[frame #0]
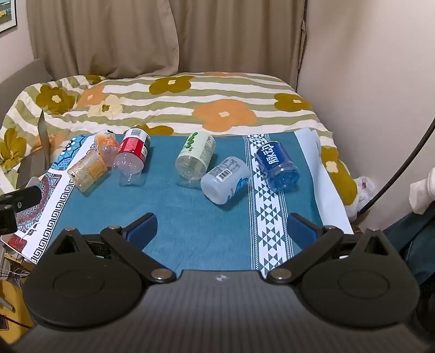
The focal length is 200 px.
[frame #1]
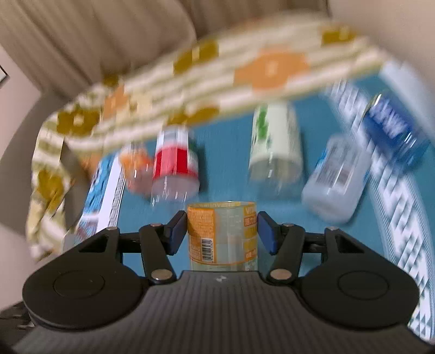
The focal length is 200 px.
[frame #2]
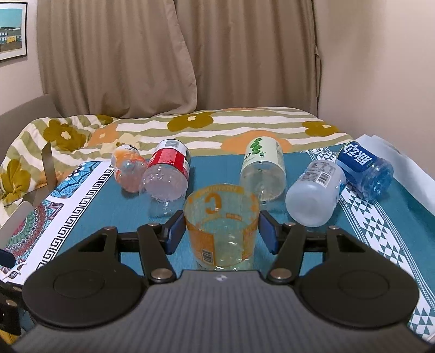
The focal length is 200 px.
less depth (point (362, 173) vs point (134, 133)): point (362, 173)
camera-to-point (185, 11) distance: 1028mm
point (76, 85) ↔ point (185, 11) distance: 989mm
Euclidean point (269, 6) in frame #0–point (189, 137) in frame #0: 1313mm
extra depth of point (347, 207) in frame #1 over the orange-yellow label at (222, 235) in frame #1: 42mm
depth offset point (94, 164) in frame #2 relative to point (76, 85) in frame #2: -795mm
